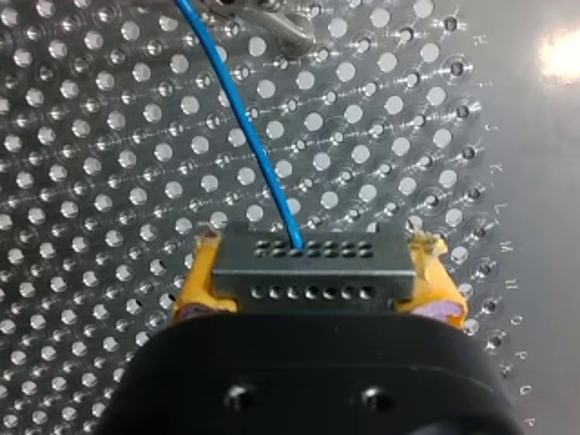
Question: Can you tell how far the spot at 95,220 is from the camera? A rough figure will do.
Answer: About 30 cm

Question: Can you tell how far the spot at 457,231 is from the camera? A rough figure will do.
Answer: About 27 cm

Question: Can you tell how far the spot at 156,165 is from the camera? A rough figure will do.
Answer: About 29 cm

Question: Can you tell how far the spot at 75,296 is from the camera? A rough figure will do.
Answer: About 32 cm

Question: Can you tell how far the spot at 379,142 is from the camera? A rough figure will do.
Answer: About 27 cm

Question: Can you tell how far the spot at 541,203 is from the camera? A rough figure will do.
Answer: About 26 cm

